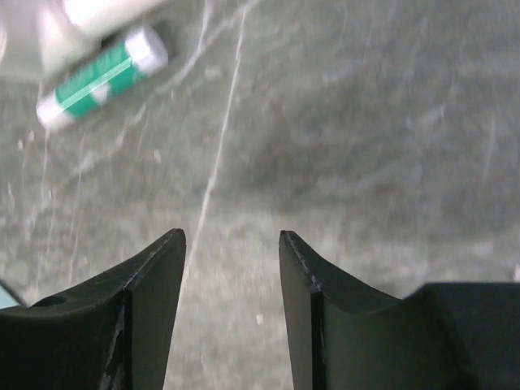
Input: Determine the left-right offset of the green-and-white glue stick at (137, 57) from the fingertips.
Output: My estimate is 1.8 inches to the left.
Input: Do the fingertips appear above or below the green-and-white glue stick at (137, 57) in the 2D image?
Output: The fingertips appear below the green-and-white glue stick at (137, 57) in the 2D image.
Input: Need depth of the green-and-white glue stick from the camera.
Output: Maybe 6.6 inches.
